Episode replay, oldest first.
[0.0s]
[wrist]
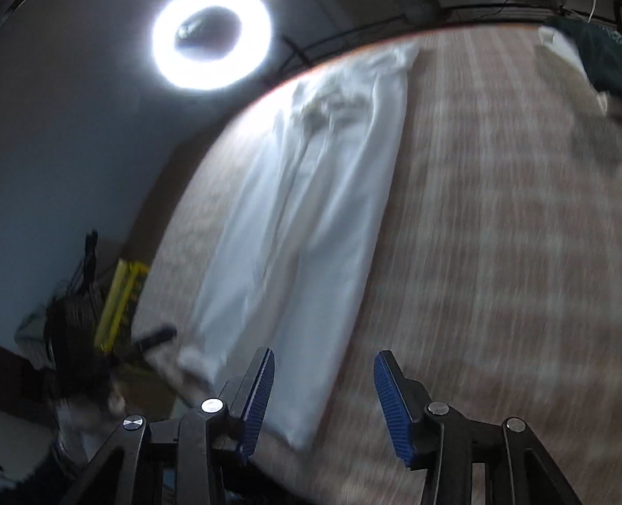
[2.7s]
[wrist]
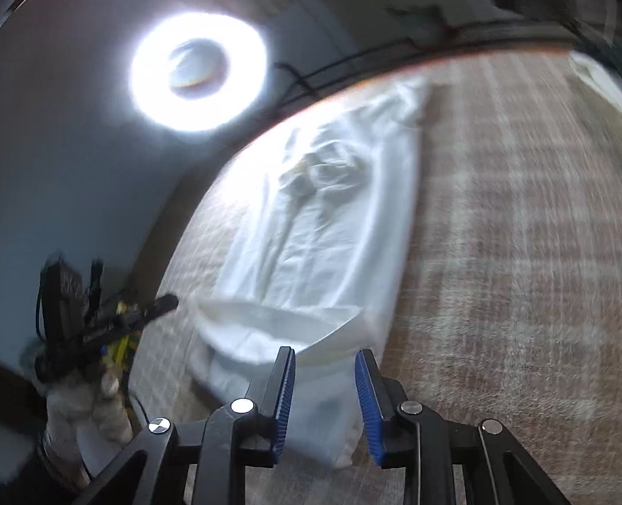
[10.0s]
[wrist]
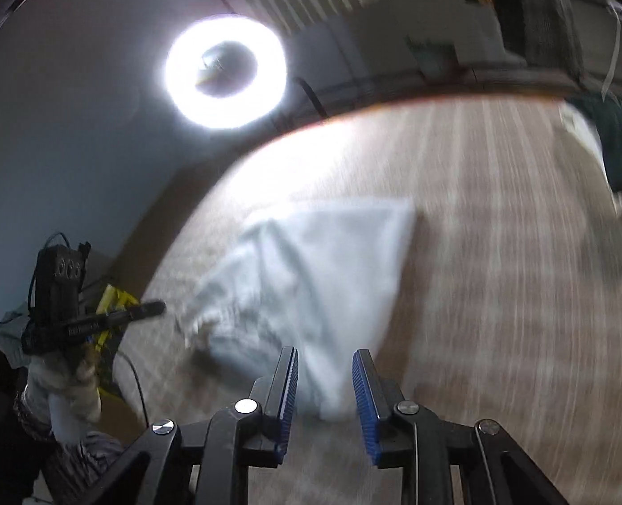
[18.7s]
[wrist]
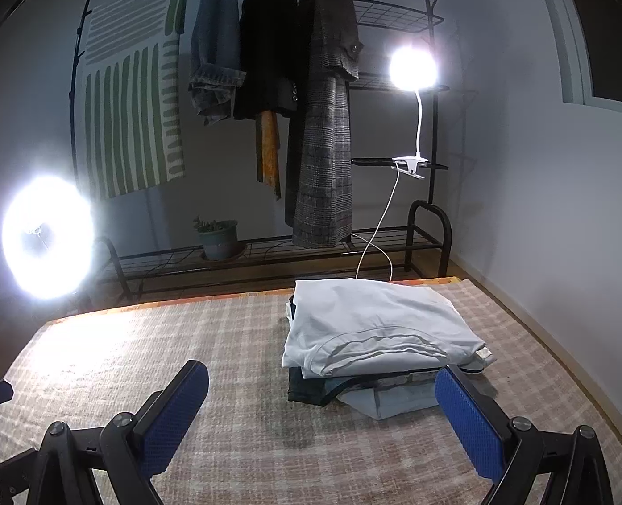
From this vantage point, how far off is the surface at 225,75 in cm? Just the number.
56
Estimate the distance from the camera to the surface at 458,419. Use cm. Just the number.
7
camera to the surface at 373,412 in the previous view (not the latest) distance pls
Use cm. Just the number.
7
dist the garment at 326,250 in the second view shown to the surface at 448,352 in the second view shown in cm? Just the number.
13
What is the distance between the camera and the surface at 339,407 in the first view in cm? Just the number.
16
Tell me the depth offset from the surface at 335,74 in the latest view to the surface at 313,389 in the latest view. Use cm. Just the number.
-33
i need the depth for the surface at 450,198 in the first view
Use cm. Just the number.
18
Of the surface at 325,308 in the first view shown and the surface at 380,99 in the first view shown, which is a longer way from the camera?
surface at 380,99 in the first view shown
